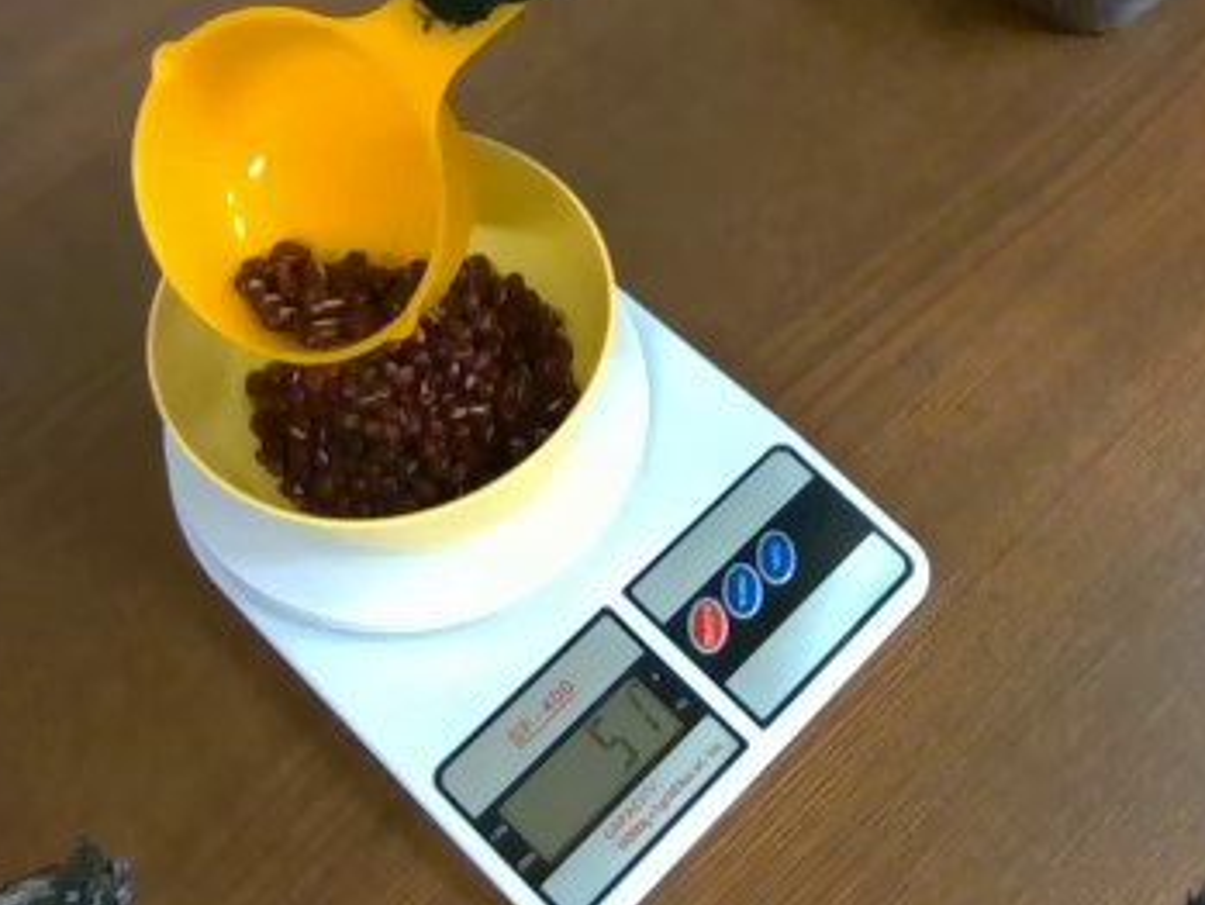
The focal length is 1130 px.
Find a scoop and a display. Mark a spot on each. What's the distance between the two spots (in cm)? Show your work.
Scoop: pixel (298, 136), depth ~ 21.6 cm
Display: pixel (605, 751), depth ~ 30.6 cm
Offset across the image ~ 14.6 cm
Depth offset = 30.6 - 21.6 = 9.0 cm
Distance = sqrt(offset across the image**2 + depth offset**2) = sqrt(14.6**2 + 9.0**2) = 17.2 cm
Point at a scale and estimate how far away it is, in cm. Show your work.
Position in the image: (581, 664)
Opposite edges: (348, 724), (707, 365)
Size in pixels = sqrt((707 - 348)**2 + (724 - 365)**2) = 508 px
Physical size ~ 15.0 cm
Depth = focal length * physical size / size in pixels = 1130 * 15.0 / 508 = 33.4 cm
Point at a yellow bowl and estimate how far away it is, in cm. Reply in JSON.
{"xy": [536, 233], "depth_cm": 31.6}
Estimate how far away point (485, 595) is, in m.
0.306
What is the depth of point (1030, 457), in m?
0.361
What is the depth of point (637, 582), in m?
0.322
